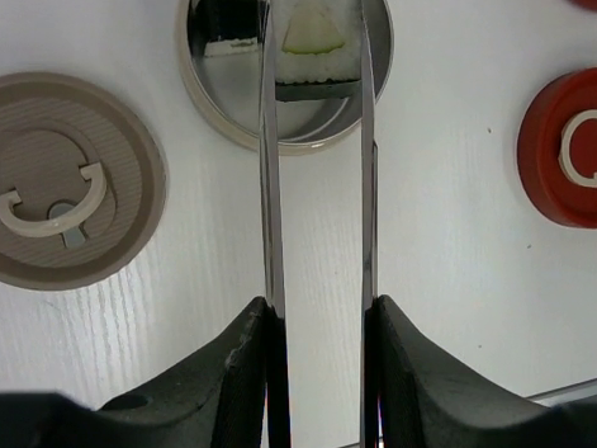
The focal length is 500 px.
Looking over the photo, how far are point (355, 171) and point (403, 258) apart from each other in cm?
6.9

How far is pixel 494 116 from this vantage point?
345mm

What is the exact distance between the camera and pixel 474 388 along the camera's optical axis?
0.254 feet

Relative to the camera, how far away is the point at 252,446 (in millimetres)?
108

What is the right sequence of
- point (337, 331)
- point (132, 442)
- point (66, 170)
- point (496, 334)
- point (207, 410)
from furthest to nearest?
1. point (496, 334)
2. point (337, 331)
3. point (66, 170)
4. point (207, 410)
5. point (132, 442)

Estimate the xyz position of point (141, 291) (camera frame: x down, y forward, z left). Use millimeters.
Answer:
(41, 302, 94)

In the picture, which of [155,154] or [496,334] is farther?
[496,334]

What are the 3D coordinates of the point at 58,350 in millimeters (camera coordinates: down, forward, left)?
(74, 294, 140)

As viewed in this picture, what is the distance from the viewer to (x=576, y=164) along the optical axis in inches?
13.58

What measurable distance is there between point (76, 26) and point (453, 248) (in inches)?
10.66

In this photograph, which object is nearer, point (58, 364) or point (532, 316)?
point (58, 364)

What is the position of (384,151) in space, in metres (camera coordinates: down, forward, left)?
(-0.048, 0.329, -0.057)

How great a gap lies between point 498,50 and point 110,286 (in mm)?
299

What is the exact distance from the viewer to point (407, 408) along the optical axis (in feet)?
0.279

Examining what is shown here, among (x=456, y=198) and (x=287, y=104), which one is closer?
(x=287, y=104)

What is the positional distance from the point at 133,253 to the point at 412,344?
21.8cm

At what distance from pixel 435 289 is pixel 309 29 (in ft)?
0.763

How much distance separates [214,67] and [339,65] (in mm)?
149

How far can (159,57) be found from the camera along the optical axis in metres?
0.292

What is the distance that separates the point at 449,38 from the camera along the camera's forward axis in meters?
0.332

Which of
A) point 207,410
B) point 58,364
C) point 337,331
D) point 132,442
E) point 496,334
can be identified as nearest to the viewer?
point 132,442

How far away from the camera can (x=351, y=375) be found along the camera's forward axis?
1.110ft

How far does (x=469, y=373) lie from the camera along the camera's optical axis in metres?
0.087
